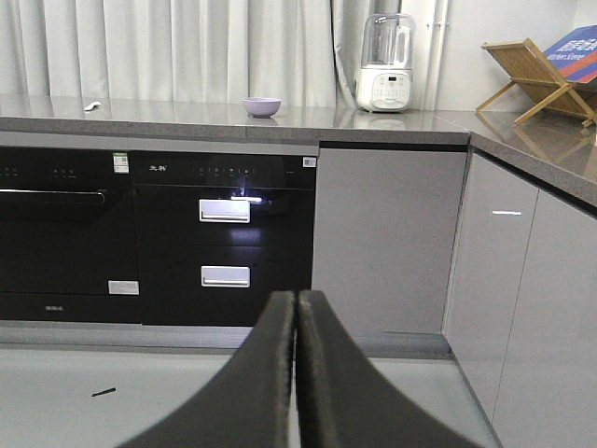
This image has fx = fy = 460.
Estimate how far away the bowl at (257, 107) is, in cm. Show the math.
Real size ~ 11.3 cm
Endpoints: (245, 107), (279, 107)
Apparent size = 279 - 245 = 34 px
Distance from the camera = focal length * real size / apparent size = 460 * 11.3 / 34 = 152.9 cm
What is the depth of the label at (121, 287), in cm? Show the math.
Real size ~ 10.1 cm
Endpoints: (108, 287), (138, 287)
Apparent size = 138 - 108 = 30 px
Distance from the camera = focal length * real size / apparent size = 460 * 10.1 / 30 = 154.9 cm
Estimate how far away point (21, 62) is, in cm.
202.7
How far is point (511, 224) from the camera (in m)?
1.147
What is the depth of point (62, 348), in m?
1.690
